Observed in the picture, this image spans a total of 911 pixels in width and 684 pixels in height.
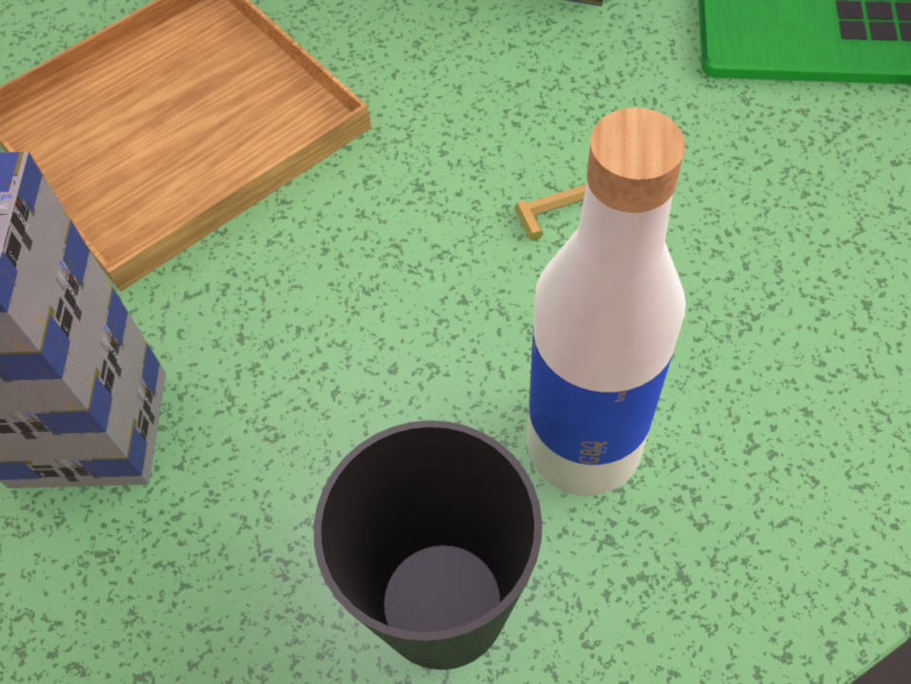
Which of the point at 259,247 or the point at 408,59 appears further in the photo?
the point at 408,59

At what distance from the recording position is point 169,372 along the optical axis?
54.5 centimetres

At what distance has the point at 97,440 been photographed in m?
0.463

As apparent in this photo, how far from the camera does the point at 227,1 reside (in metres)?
0.690

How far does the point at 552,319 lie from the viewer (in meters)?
0.383

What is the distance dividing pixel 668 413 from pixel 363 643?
0.196 meters

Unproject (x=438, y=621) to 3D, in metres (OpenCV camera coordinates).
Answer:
(-0.008, 0.133, 0.466)

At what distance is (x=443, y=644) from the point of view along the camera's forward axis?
1.213 feet

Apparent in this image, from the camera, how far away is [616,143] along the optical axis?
12.39 inches

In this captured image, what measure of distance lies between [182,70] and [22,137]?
0.365ft

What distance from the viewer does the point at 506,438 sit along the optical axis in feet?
1.696

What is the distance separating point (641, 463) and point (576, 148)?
0.699ft

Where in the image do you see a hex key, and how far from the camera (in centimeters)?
[543,206], 58.4 centimeters

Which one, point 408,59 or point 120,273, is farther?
point 408,59

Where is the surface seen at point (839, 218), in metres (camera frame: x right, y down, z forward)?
(0.226, -0.072, 0.579)

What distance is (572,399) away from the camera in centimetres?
41.3

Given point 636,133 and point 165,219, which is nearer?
point 636,133

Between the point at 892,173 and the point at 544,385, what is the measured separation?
30.7cm
